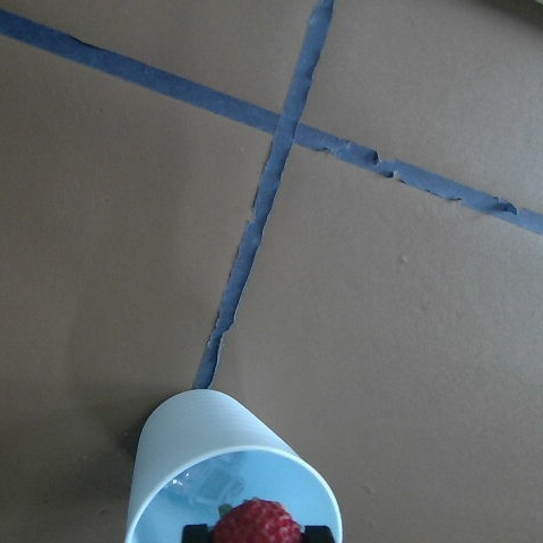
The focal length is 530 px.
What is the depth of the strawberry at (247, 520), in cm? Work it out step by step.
Real size ≈ 2.1 cm
Edge pixels: (220, 520), (293, 520)
Size in the image = 293 − 220 = 73 px
Depth = focal length × real size ÷ size in the image = 530 × 2.1 ÷ 73 = 15.2 cm
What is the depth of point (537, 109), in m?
0.270
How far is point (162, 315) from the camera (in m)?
0.248
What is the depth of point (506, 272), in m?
0.281
